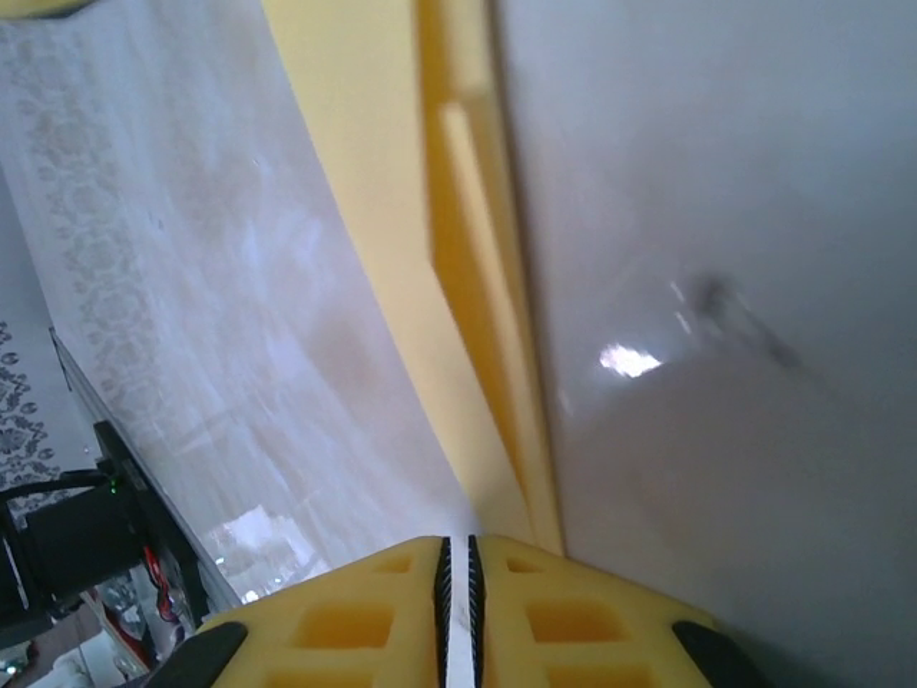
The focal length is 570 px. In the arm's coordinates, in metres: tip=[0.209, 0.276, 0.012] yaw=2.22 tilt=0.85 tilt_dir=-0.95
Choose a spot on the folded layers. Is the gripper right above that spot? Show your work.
Folded layers: pixel (482, 287)
Going straight down, the gripper lands at: (483, 549)
Gap right in the picture ≈ 0.003 m
Gap up in the picture ≈ 0.048 m
Picture right, in the arm's axes = (cos(yaw), sin(yaw)) = (cos(2.22), sin(2.22)) = (-0.605, 0.797)
Picture up, in the arm's axes = (-sin(yaw), cos(yaw)) = (-0.797, -0.605)
Move = gap right * picture right + gap up * picture up = 0.003 * (-0.605, 0.797) + 0.048 * (-0.797, -0.605) = (-0.040, -0.027) m
Goal = tip + move = (0.209, 0.276) + (-0.040, -0.027) = (0.169, 0.249) m
Distance to move = sqrt((-0.040)^2 + (-0.027)^2) = 0.048 m
Lined up (within 0.02 m)? 0.048 >= 0.02, so no
